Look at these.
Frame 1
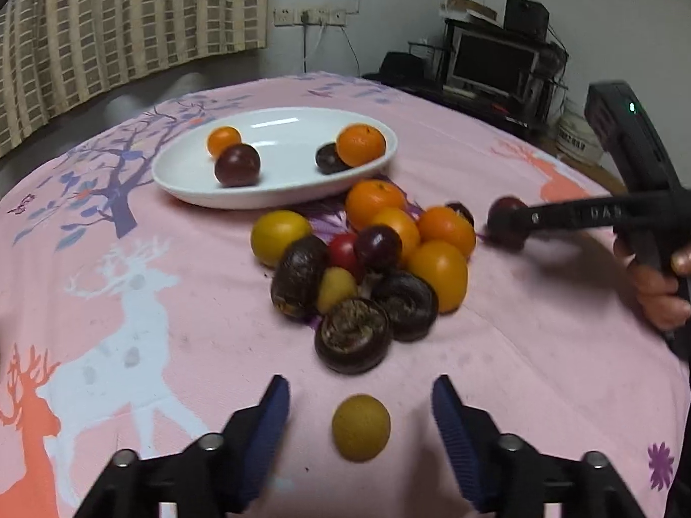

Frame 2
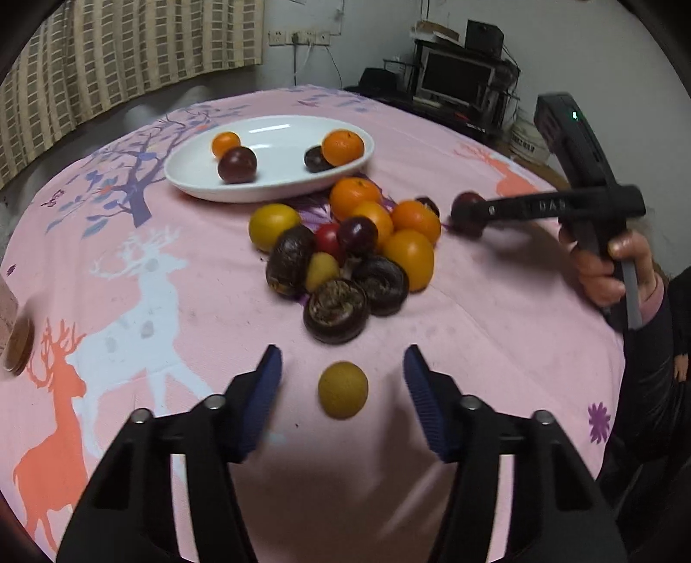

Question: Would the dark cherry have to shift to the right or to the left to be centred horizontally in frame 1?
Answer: right

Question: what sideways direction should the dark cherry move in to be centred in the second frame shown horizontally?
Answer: right

